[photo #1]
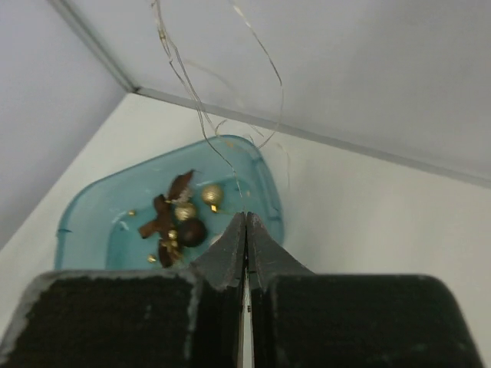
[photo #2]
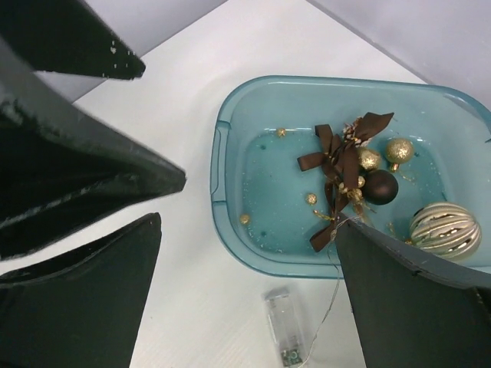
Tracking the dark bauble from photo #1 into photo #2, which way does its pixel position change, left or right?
Right
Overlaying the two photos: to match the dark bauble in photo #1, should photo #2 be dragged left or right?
Left
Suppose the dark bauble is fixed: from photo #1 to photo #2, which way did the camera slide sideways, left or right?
Left
